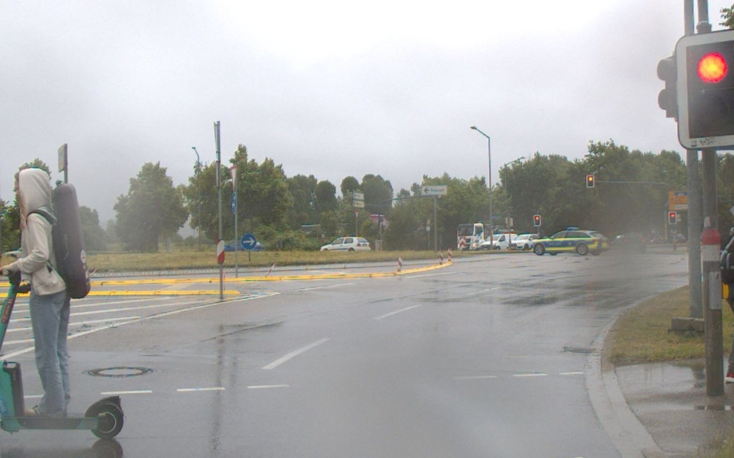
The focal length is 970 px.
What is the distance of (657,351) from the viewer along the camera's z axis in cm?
1140

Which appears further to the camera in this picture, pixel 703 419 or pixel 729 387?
pixel 729 387

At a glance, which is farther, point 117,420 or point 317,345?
point 317,345

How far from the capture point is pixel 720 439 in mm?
5765

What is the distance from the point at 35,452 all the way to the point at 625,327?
9014mm

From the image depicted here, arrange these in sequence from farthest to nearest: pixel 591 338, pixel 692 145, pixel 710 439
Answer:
pixel 591 338 > pixel 692 145 > pixel 710 439

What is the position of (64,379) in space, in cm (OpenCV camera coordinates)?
(-217, 104, 700)

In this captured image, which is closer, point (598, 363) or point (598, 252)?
point (598, 363)

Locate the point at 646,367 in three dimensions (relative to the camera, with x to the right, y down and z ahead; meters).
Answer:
(3.19, 1.51, 10.98)

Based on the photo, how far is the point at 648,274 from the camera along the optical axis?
903cm

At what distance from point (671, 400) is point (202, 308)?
1132 centimetres

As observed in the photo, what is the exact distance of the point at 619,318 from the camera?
1513 cm

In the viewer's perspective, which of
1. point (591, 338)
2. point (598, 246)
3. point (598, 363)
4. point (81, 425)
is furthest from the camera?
point (598, 246)

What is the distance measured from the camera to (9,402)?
6.95m

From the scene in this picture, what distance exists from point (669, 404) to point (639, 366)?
289 centimetres

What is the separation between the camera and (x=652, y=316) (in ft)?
50.0

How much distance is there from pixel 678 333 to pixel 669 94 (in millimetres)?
4790

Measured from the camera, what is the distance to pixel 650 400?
346 inches

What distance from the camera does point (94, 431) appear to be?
275 inches

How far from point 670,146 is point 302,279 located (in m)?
20.0

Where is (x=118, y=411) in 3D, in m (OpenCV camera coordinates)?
(-1.81, 1.27, 7.06)

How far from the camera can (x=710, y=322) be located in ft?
41.3

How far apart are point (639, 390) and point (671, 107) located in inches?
101
